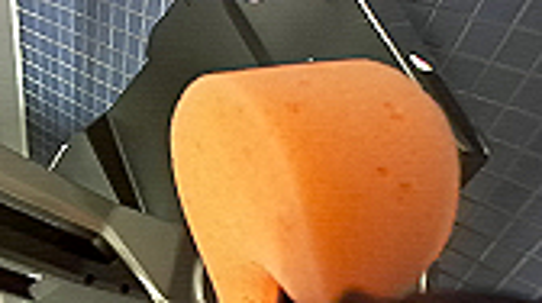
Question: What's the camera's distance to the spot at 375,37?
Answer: Around 0.221 metres.

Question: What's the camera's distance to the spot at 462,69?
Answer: Around 0.417 metres.

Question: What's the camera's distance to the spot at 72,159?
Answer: Around 0.479 metres.

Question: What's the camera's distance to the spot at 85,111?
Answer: Around 0.846 metres.

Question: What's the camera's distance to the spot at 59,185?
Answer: Around 0.235 metres.

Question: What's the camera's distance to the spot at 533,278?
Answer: Around 0.446 metres.

